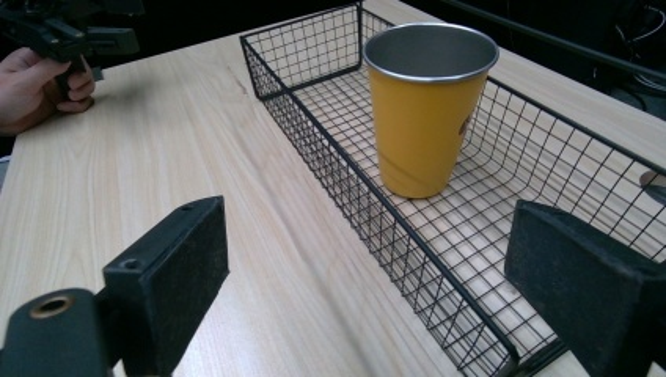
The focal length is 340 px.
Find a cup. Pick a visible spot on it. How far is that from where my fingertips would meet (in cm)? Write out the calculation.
Where the fingertips would meet: at (359, 208), depth ~ 11.2 cm
Cup: at (424, 110), depth ~ 21.0 cm
Forward = object depth - fingertip depth = 21.0 - 11.2 = 9.8 cm
Right of the fingertips ~ 4.8 cm
Down from the fingertips ~ -5.4 cm
Total distance = sqrt(forward**2 + right**2 + down**2) = sqrt(9.8**2 + 4.8**2 + (-5.4)**2) = 12.2 cm
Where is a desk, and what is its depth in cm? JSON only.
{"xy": [176, 156], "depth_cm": 35.0}
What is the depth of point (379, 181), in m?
0.299
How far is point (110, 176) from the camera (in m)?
0.335
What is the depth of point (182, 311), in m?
0.071
